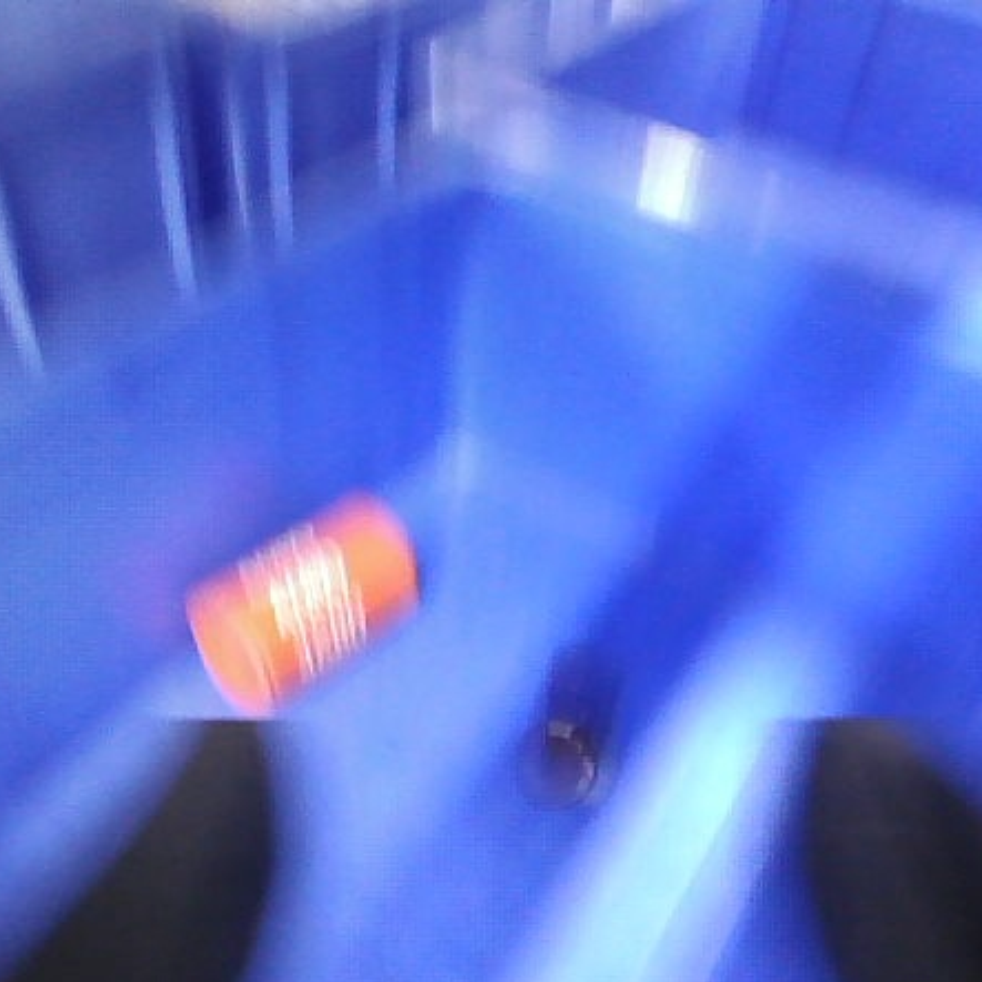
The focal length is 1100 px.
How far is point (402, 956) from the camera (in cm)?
36.2
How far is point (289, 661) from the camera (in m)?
0.39
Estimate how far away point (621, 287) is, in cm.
47.1
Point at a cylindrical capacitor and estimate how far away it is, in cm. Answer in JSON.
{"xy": [564, 754], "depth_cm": 42.1}
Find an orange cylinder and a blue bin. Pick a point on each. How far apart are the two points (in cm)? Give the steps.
Orange cylinder: at (302, 604), depth ~ 39.8 cm
Blue bin: at (874, 508), depth ~ 46.5 cm
Difference across the image ~ 22.9 cm
Depth difference = 46.5 - 39.8 = 6.7 cm
Straight-line distance = sqrt(difference across the image**2 + depth difference**2) = sqrt(22.9**2 + 6.7**2) = 23.9 cm
